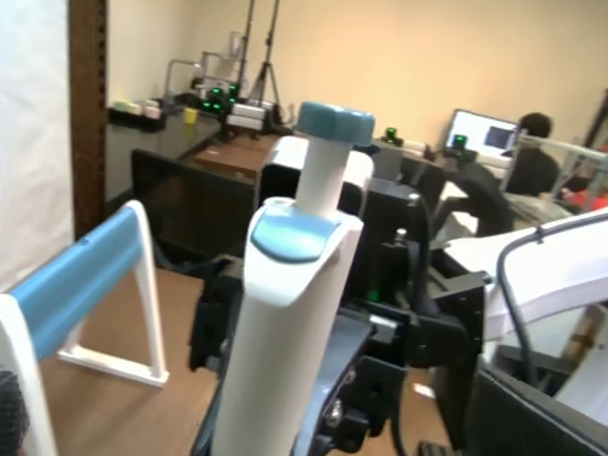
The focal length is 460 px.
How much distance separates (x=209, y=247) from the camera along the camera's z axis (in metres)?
1.284

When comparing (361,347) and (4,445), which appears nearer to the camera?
(4,445)

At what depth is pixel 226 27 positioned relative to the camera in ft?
10.298

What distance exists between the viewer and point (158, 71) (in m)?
2.413

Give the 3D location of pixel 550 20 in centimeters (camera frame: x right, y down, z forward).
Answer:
(156.3, -133.4, 320.9)

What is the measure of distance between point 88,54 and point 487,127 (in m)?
2.560

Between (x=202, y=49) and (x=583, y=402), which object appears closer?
(x=583, y=402)

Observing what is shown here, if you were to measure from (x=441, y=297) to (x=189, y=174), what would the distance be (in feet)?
3.415

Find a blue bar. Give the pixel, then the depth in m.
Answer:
[81,276], 0.451 m

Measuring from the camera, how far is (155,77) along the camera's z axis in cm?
237.3

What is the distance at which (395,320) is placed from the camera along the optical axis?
228 mm

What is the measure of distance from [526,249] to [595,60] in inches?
140.56

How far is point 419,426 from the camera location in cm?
75.8

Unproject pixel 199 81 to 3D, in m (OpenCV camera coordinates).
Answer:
(-0.668, -0.936, 2.879)

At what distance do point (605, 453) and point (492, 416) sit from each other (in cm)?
2.0

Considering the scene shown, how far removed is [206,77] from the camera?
2.964 metres

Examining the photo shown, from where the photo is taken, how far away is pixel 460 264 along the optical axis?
33.1 cm

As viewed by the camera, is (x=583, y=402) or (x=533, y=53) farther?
(x=533, y=53)
